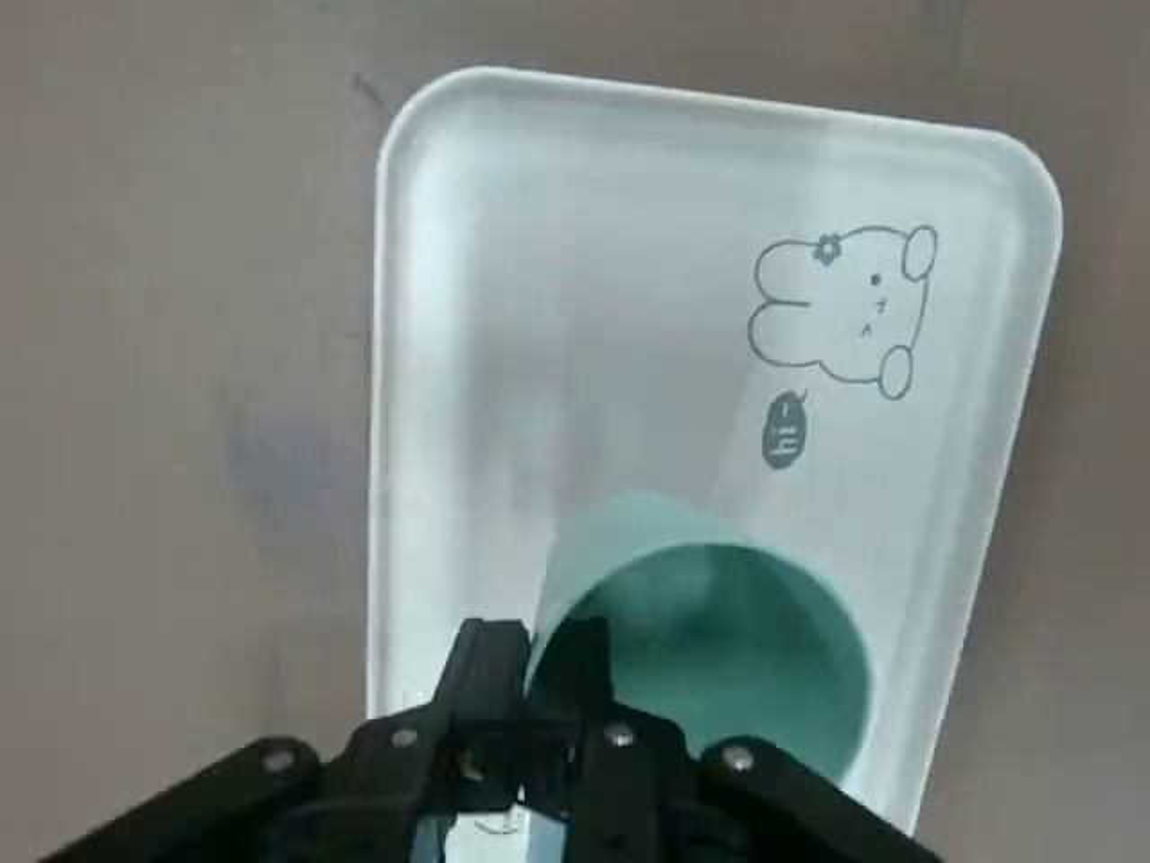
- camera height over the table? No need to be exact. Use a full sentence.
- The lens's height over the table is 9 inches.
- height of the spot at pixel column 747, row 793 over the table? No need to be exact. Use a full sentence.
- Measured up from the table, the spot at pixel column 747, row 793 is at 6 inches.
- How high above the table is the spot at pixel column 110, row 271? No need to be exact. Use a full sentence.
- Measured up from the table, the spot at pixel column 110, row 271 is at 0 inches.
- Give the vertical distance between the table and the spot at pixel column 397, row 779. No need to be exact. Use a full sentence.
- Relative to the table, the height of the spot at pixel column 397, row 779 is 6 inches.
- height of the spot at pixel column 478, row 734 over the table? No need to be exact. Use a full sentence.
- Relative to the table, the height of the spot at pixel column 478, row 734 is 5 inches.
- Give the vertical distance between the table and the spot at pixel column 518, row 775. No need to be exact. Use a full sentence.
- The spot at pixel column 518, row 775 is 5 inches above the table.
